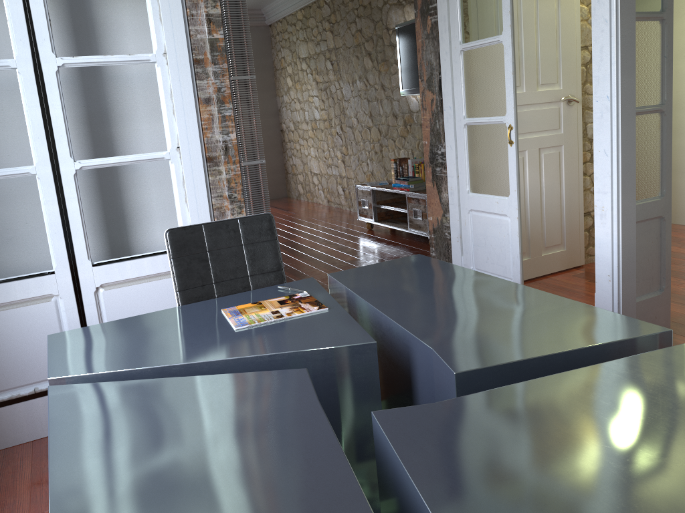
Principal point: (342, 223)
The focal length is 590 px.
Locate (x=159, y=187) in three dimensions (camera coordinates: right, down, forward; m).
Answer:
(-0.94, -0.19, 3.04)

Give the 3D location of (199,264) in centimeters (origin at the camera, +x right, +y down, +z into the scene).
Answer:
(-54, 15, 222)

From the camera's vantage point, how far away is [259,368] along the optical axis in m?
1.60

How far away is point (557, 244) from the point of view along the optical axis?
428cm

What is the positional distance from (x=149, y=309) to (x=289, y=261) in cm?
270

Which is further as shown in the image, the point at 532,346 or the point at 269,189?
the point at 269,189

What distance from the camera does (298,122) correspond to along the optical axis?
9078mm

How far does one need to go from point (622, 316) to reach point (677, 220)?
4.49 meters

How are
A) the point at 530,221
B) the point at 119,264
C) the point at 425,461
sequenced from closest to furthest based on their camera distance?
the point at 425,461 → the point at 119,264 → the point at 530,221

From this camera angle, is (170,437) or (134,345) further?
(134,345)

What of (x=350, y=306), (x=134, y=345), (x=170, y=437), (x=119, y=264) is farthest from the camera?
(x=119, y=264)

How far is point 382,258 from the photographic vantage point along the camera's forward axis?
5.20m

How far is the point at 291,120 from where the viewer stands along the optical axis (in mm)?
9266

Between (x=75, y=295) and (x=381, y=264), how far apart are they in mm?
1345

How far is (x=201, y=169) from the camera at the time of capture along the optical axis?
2.76 m

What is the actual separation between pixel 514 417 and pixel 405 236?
487 centimetres

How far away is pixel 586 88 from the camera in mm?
4250

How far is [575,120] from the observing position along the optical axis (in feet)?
13.8

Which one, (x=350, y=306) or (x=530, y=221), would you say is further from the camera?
(x=530, y=221)

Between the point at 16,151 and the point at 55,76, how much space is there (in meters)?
0.50

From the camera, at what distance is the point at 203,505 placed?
0.98 meters

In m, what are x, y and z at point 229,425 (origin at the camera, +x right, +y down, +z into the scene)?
(-0.23, 0.42, 1.23)

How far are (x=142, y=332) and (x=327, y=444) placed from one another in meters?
0.95
